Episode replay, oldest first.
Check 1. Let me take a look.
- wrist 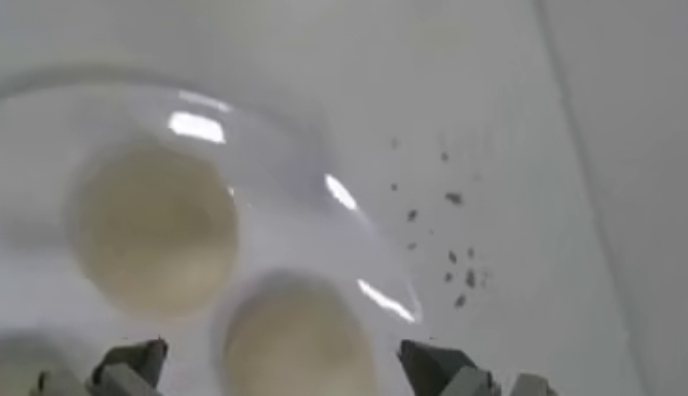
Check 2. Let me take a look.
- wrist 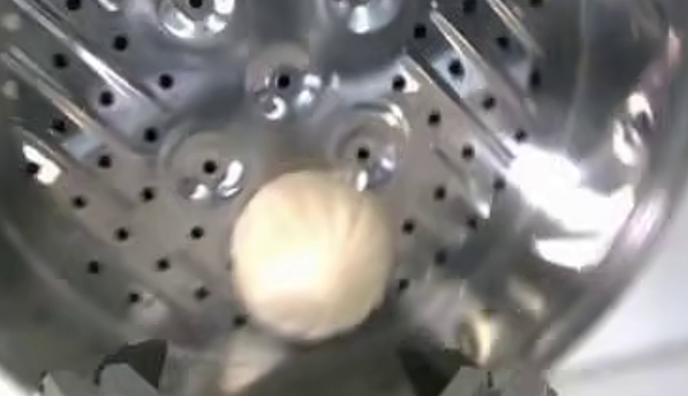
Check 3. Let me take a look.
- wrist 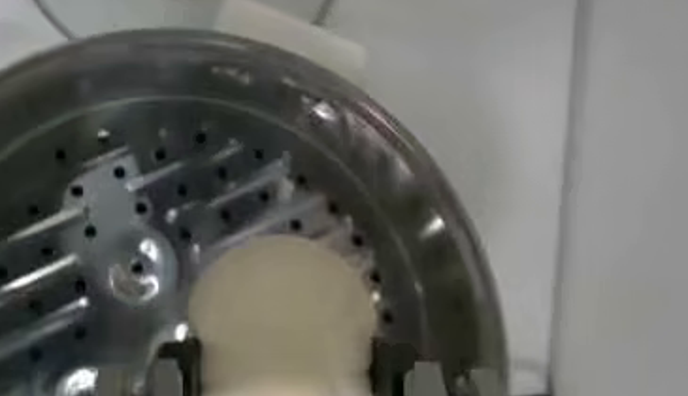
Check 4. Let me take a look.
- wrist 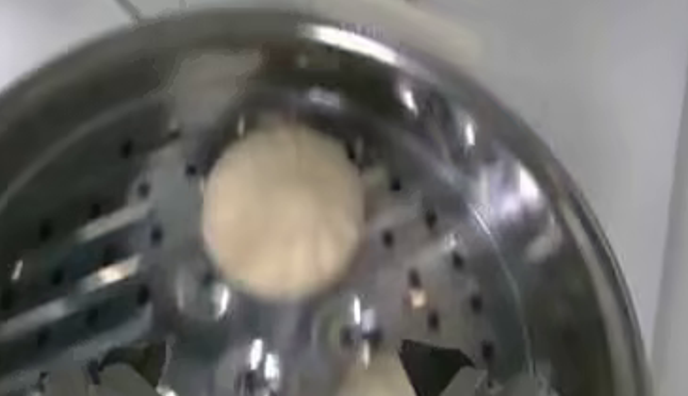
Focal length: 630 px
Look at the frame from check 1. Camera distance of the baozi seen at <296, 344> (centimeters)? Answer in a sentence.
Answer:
The camera is separated from the baozi seen at <296, 344> by 33.3 cm.
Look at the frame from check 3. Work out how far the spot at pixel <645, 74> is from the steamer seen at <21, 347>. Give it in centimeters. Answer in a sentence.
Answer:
The spot at pixel <645, 74> and the steamer seen at <21, 347> sit about 51.5 cm from each other.
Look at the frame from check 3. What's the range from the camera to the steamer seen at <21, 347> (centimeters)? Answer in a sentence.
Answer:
Measured from the camera, the steamer seen at <21, 347> is 29.5 cm away.
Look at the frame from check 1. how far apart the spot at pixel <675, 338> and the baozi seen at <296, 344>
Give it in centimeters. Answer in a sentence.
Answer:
The spot at pixel <675, 338> and the baozi seen at <296, 344> are 29.0 cm apart.
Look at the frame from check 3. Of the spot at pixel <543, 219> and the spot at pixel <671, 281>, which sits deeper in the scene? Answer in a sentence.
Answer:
Of the spot at pixel <543, 219> and the spot at pixel <671, 281>, the more distant from the viewpoint is the spot at pixel <543, 219>.
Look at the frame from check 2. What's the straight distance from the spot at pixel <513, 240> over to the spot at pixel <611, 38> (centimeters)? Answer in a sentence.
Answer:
The segment joining the spot at pixel <513, 240> and the spot at pixel <611, 38> has a length of 9.8 cm.
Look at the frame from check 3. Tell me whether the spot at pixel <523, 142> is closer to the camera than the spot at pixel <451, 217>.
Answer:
No
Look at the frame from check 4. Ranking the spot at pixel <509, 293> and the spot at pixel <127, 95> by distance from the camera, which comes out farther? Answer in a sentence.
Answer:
As for the spot at pixel <509, 293> and the spot at pixel <127, 95>, the farther away is the spot at pixel <509, 293>.
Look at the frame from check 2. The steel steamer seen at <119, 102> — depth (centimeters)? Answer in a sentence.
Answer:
The steel steamer seen at <119, 102> appears at a camera distance of 26.6 cm.
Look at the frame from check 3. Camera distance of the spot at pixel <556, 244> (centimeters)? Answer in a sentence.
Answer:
By my estimate, the spot at pixel <556, 244> is 58.7 cm from the camera.
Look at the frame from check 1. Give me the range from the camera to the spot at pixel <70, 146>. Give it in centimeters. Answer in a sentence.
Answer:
From where the picture was taken, the spot at pixel <70, 146> is about 28.5 cm away.
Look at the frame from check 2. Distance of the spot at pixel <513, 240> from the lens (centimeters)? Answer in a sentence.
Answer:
Looking through the camera, the spot at pixel <513, 240> is about 31.1 cm away.
